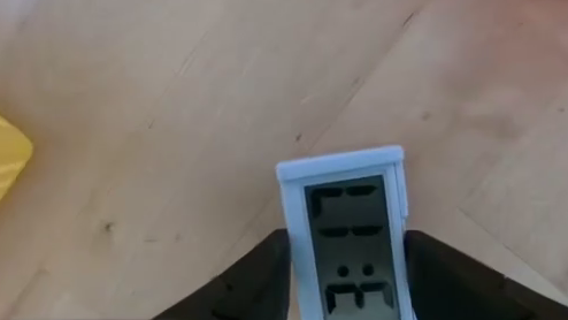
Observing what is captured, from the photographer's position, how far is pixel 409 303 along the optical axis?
10.2cm

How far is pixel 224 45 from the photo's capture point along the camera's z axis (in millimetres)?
115

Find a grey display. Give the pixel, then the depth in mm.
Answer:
(357, 259), 103 mm

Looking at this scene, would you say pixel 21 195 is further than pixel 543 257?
Yes

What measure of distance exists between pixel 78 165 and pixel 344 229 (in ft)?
0.285

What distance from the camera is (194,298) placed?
66mm

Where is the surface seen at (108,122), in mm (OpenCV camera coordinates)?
(-55, -12, 122)

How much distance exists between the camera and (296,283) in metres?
0.116

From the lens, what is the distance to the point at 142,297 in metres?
0.125

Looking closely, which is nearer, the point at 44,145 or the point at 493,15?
the point at 493,15

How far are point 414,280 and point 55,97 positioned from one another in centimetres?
12.1

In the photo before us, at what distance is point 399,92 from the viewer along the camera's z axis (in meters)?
0.109

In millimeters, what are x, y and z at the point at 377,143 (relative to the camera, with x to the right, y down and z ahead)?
(28, -5, 111)

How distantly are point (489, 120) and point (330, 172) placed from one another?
0.051 m

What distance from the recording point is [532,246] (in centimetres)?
10.7

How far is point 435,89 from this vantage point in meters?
0.108

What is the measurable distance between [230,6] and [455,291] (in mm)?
98
